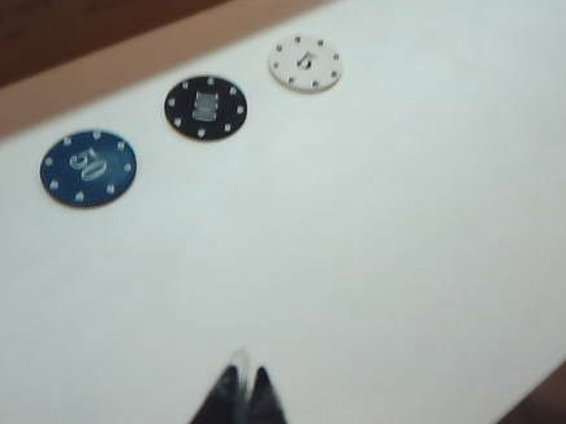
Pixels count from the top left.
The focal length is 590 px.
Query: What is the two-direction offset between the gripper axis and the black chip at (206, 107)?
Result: It's 4 centimetres left and 4 centimetres down.
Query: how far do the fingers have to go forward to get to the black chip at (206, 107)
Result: About 19 centimetres.
